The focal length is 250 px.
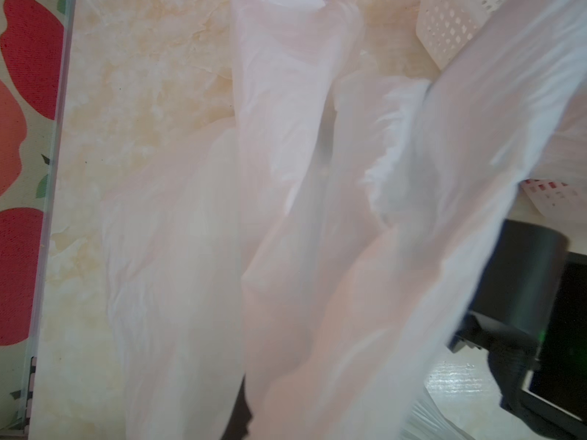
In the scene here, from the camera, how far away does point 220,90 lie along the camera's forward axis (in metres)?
0.35

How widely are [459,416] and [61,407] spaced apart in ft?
1.54

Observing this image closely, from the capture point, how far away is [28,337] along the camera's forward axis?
0.34 meters

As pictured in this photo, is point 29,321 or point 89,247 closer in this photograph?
point 89,247

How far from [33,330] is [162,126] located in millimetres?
355

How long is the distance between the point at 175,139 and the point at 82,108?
16.8 centimetres

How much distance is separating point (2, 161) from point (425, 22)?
60.5cm

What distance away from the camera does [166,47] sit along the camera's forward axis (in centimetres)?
36.4

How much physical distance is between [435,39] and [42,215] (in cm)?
62.9

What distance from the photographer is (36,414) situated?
0.927 feet

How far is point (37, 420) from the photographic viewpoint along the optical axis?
28.1 cm

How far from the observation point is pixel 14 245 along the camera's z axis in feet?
1.06

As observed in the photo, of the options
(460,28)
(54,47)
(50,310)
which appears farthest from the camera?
(54,47)

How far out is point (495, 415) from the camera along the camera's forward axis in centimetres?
29.0

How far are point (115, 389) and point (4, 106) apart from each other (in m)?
0.41

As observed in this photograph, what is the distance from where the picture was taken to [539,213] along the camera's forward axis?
1.063 ft

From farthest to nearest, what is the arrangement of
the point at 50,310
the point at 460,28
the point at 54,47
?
the point at 54,47 > the point at 50,310 > the point at 460,28

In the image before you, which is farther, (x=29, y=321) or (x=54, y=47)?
(x=54, y=47)

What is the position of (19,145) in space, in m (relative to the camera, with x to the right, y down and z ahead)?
(-0.429, -0.110, 0.335)

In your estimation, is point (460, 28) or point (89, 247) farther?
point (89, 247)

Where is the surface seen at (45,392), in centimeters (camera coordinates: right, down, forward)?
(-32.1, 21.0, 28.7)

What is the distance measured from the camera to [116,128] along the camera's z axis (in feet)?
1.13

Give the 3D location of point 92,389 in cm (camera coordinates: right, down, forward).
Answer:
(-25.6, 20.1, 28.8)
